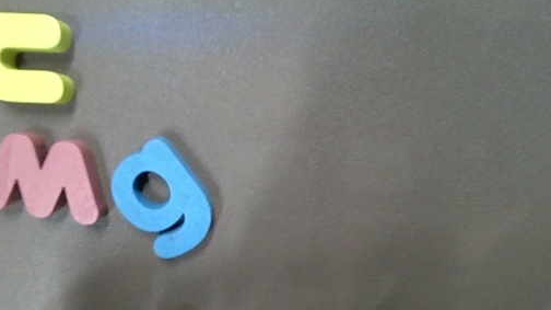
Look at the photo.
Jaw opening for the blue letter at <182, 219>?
1.3 in
